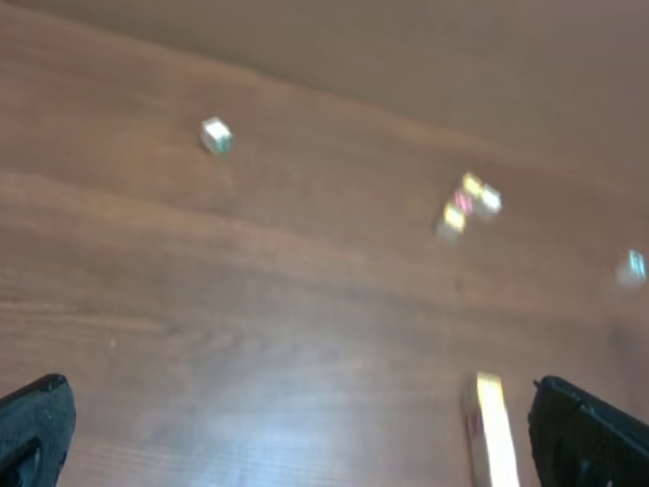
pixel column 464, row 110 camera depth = 87.0 centimeters
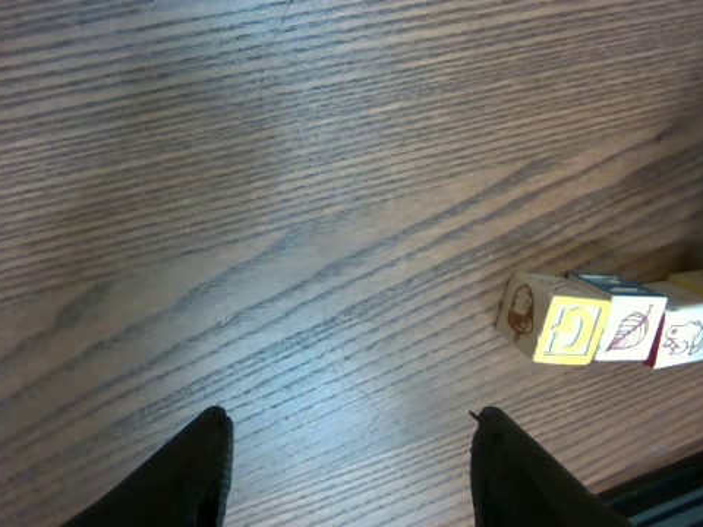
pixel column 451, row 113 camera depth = 18.6 centimeters
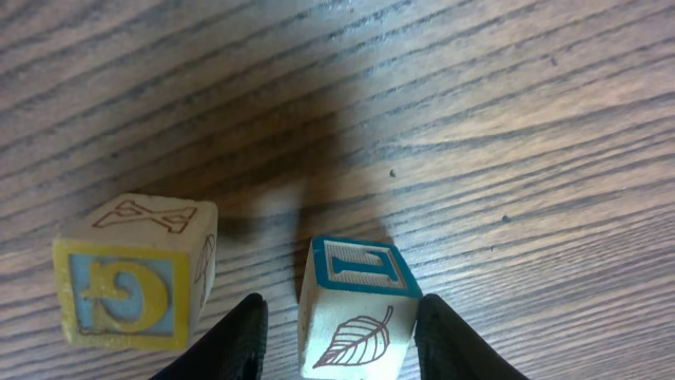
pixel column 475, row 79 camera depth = 10.4 centimeters
